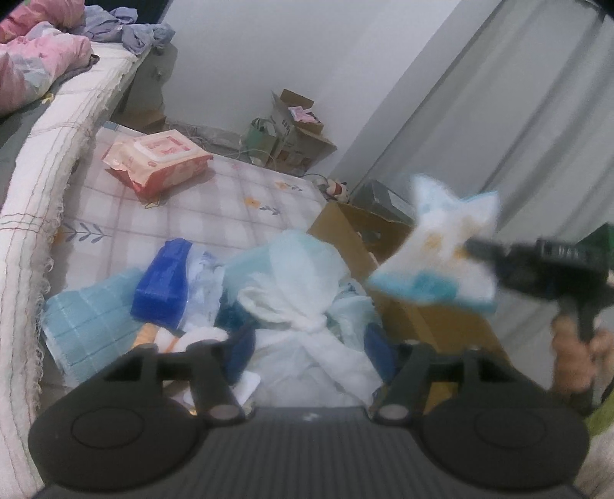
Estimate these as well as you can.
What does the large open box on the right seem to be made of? Brown cardboard
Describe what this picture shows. A gripper's dark jaws are in front of a pile of plastic bags and packets on a checked surface, with a hand on the right holding a dark tool near a blurry white packet, and an open box, curtains and a bed with bedding around them.
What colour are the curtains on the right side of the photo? The curtains are grey.
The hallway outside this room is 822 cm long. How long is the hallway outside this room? The hallway is 822 cm long.
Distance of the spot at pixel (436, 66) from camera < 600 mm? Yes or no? no
